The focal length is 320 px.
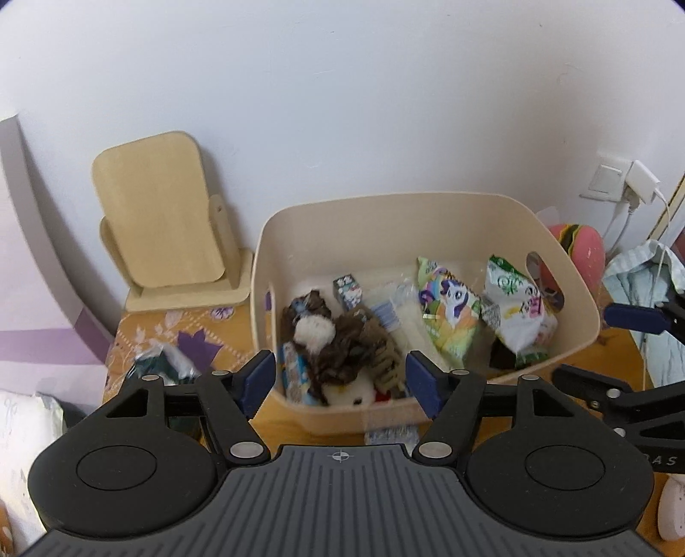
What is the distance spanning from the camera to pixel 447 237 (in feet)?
1.185

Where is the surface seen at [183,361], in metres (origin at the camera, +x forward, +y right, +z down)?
(0.283, -0.150, 0.072)

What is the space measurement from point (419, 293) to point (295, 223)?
0.146 metres

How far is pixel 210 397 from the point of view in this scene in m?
0.083

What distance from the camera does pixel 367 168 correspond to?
0.354 metres

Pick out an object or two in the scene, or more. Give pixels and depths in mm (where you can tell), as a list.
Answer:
- white pompom (326, 339): 279 mm
- charger (644, 181)
- light blue cloth (630, 280)
- beige bin (428, 206): 332 mm
- dark green packet (163, 364): 268 mm
- wooden stand (163, 223): 321 mm

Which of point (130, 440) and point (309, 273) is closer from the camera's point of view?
point (130, 440)

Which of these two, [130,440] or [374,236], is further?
[374,236]

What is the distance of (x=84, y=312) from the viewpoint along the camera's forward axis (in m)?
0.397

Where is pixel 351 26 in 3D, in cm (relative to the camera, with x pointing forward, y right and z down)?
(23.3, 1.5, -25.3)

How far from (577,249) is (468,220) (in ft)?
0.456

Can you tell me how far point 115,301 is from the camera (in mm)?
448

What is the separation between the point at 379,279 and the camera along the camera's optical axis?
378 mm

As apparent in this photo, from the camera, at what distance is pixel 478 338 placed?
11.11 inches

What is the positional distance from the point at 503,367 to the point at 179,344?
353 mm

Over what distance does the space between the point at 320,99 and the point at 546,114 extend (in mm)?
280

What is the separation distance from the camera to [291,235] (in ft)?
1.092

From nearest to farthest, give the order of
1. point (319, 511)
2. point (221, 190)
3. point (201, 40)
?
point (319, 511)
point (201, 40)
point (221, 190)
